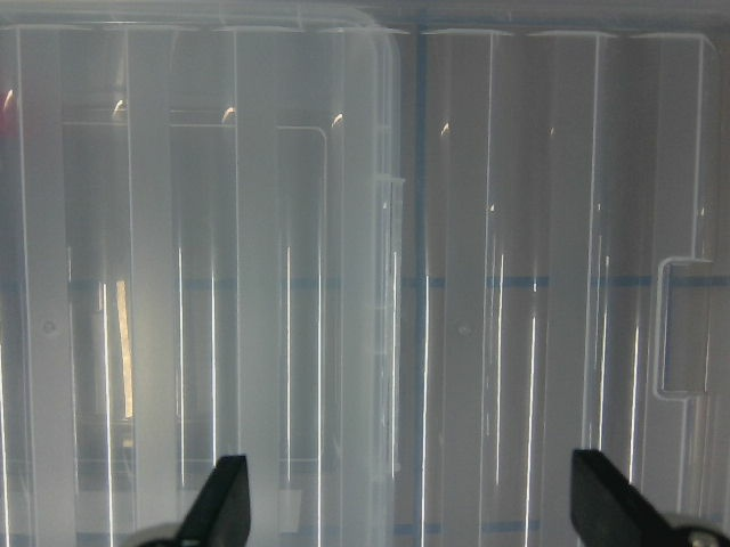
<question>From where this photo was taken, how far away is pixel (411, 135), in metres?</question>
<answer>~0.485 metres</answer>
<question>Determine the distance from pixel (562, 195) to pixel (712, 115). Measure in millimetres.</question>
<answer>~162 millimetres</answer>
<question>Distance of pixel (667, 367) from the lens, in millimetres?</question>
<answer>~514 millimetres</answer>
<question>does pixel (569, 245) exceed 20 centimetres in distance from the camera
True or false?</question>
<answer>true</answer>
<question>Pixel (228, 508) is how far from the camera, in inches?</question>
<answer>~4.9 inches</answer>
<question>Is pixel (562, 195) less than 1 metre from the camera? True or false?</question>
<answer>true</answer>
